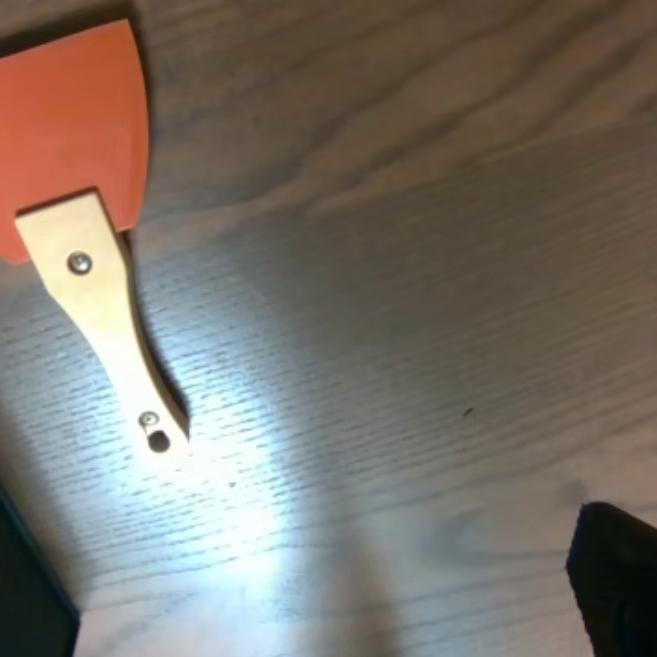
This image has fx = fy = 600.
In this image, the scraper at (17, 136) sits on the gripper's left.
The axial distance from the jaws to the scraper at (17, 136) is 15.9 cm.
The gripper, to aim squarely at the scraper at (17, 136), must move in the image up.
